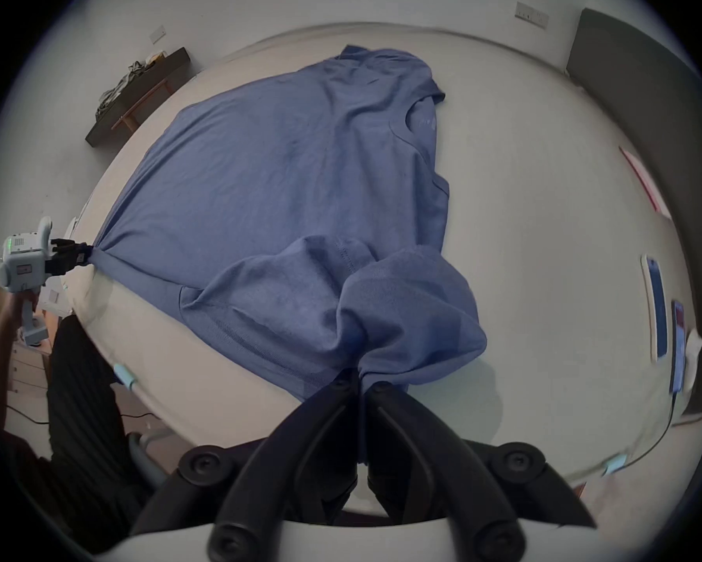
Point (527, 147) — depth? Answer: Approximately 0.186 m.
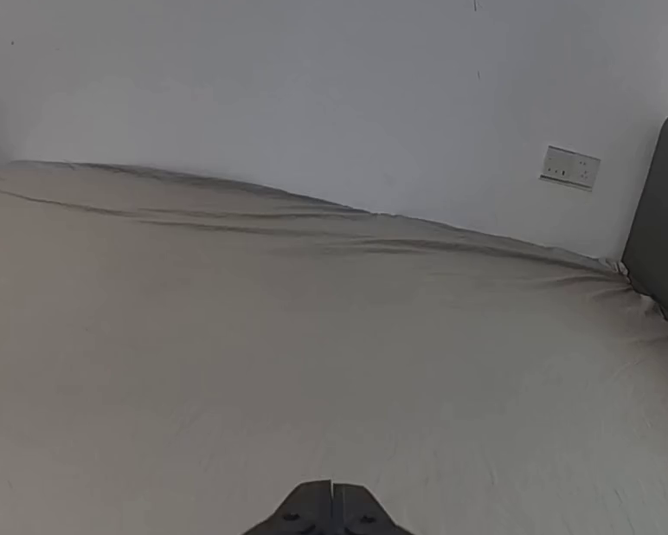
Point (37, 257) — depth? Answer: Approximately 0.828 m.
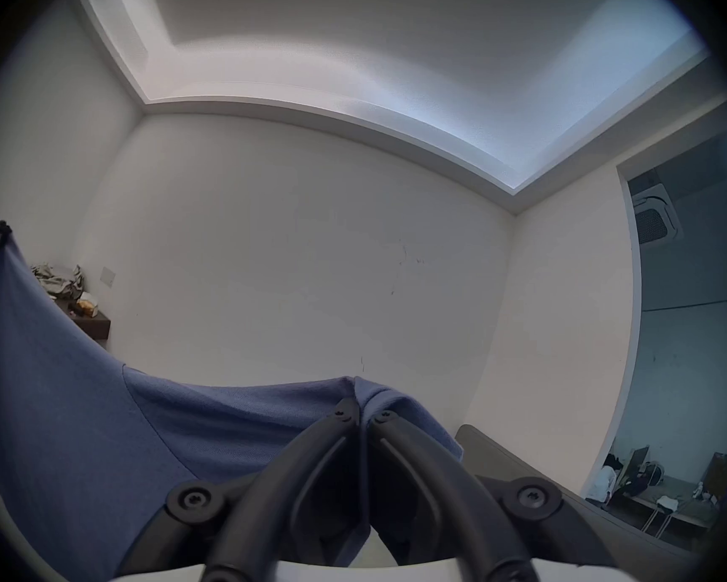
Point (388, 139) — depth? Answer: Approximately 1.230 m.
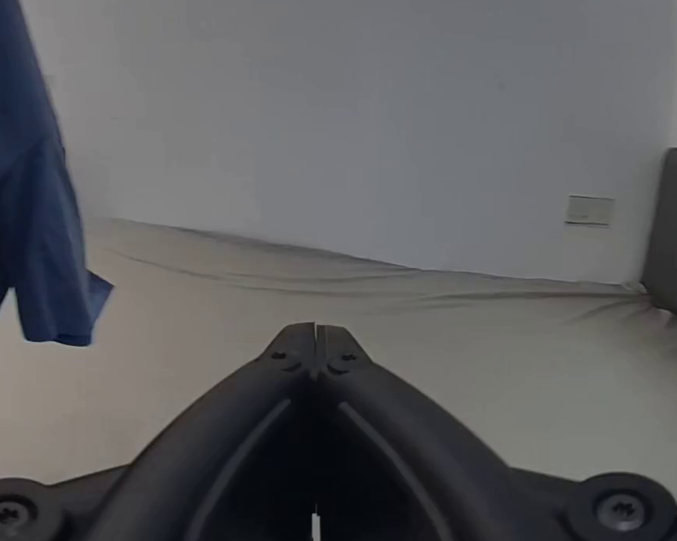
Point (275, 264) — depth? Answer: Approximately 1.386 m.
